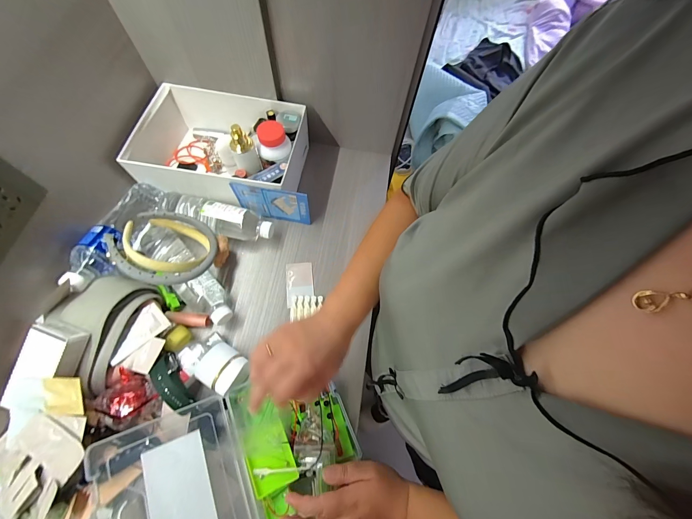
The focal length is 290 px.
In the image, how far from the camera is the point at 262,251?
0.579 metres

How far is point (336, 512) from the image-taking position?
33.9 cm

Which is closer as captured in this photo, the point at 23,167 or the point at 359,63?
the point at 23,167

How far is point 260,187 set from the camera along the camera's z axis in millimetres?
513

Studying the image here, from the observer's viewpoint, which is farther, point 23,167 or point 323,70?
point 323,70

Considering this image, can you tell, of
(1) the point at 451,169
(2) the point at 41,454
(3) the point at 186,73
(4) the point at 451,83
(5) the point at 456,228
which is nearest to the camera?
(5) the point at 456,228

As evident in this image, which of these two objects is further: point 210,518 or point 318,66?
point 318,66

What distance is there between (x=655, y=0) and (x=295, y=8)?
1.576 ft

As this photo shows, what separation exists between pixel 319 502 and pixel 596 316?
348mm

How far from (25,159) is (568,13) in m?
1.897

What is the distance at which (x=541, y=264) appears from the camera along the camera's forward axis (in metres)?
0.179

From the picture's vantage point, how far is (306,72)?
56.9cm

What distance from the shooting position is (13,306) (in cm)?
42.4

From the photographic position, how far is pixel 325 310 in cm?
35.9

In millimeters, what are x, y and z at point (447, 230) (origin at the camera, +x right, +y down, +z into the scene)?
(82, -23, 236)

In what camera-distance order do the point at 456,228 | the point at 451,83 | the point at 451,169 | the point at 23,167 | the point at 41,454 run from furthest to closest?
the point at 451,83, the point at 23,167, the point at 41,454, the point at 451,169, the point at 456,228

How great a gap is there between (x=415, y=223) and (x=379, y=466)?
314mm

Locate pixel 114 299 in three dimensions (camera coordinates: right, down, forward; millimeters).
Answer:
(-352, 60, 443)

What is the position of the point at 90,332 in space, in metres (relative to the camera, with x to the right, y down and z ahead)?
(-0.360, 0.103, 0.411)

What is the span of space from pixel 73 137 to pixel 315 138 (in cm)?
43.4

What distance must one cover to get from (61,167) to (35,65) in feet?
0.470

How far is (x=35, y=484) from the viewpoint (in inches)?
14.26

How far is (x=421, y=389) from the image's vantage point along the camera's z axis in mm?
254
